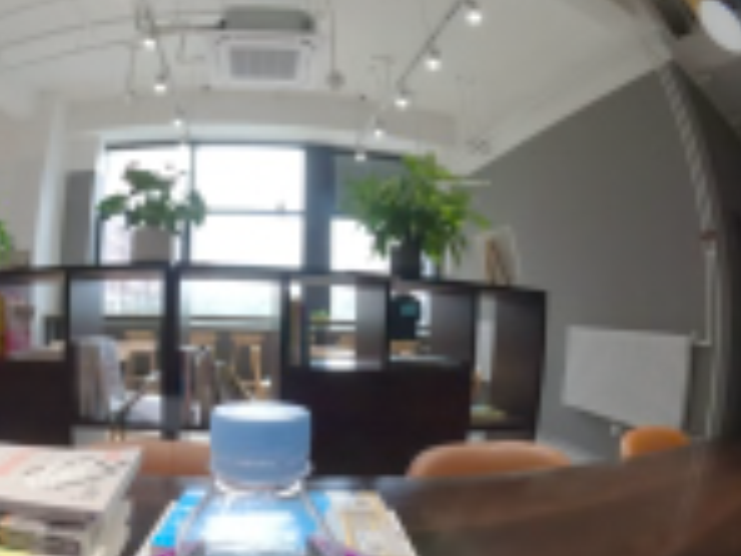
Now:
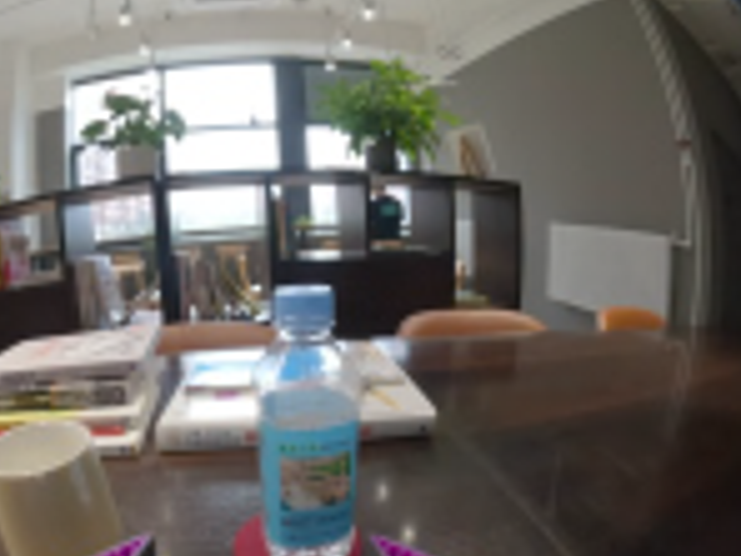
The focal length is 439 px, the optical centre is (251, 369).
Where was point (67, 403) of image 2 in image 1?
[16, 543]
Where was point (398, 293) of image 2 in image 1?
[411, 410]
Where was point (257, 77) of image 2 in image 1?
[288, 163]
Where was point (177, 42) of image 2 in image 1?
[212, 118]
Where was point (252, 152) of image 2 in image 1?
[277, 241]
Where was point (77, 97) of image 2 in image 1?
[110, 162]
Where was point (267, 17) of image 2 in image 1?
[303, 100]
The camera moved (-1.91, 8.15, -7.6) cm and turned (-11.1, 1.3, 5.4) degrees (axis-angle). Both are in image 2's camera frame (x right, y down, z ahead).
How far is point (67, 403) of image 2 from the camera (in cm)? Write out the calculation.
Match in image 1: (16, 543)
Lens distortion: too large to triangulate
Depth ≈ 46.0 cm
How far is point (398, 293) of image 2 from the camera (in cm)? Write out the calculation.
Match in image 1: (411, 410)
Lens distortion: too large to triangulate
Depth ≈ 160.2 cm
